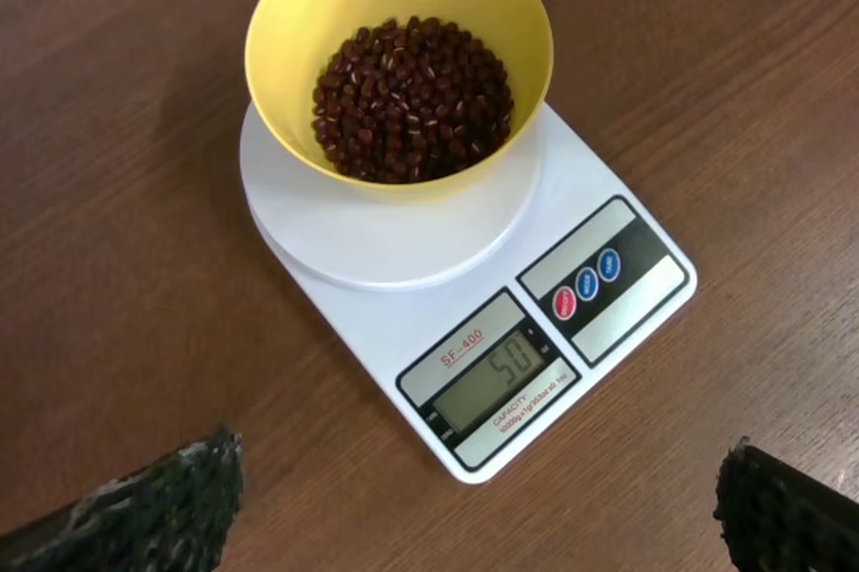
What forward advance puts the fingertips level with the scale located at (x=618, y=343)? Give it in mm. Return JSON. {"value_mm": 137}
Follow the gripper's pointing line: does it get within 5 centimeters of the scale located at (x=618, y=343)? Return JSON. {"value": false}
